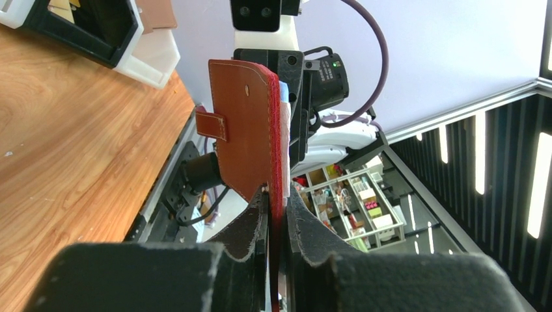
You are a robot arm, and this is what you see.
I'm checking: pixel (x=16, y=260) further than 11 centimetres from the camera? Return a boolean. True
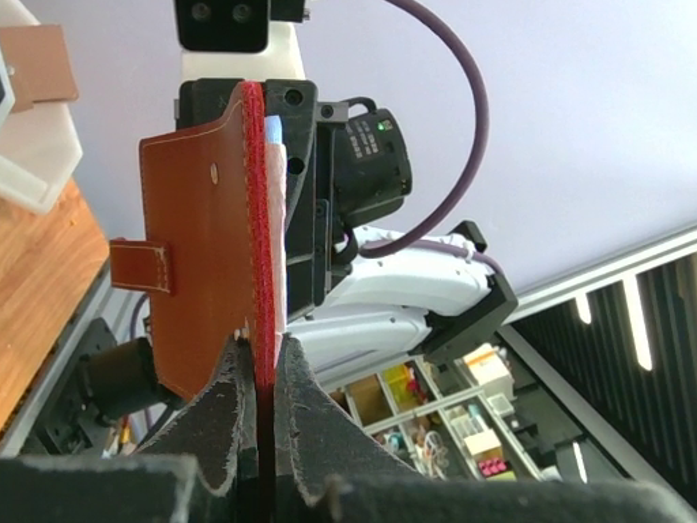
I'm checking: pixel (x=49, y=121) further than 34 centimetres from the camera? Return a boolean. True
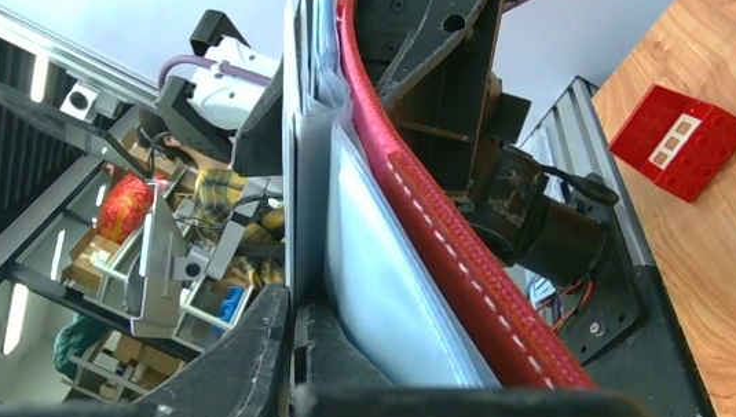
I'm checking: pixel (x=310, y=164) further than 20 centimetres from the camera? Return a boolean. False
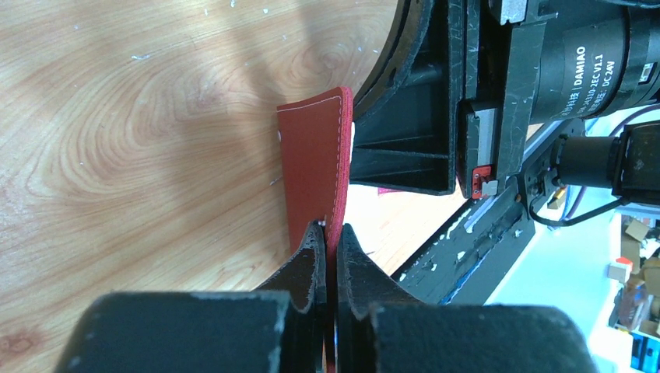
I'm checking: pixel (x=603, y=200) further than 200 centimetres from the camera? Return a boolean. False
